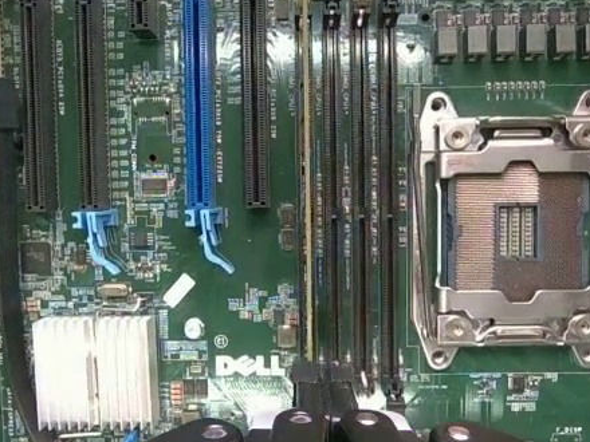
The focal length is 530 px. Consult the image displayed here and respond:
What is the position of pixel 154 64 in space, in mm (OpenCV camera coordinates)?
(-53, -59, 199)

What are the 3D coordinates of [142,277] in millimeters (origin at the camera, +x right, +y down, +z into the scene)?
(-59, 22, 202)

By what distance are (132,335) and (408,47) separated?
0.148m

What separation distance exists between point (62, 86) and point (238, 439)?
6.18 inches

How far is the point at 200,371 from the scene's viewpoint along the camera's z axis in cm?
20.3

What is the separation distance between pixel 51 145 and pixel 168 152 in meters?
0.044

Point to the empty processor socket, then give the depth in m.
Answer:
(518,227), 0.196 m

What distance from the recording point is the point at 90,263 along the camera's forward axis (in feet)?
0.664

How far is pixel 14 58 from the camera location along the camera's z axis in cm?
19.9

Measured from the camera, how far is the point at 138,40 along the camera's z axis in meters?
0.198

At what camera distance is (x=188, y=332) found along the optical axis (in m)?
0.201

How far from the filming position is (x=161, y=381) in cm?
20.4

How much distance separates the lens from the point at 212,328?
0.202m

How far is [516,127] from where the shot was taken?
0.193 m

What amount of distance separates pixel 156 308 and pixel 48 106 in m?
0.087
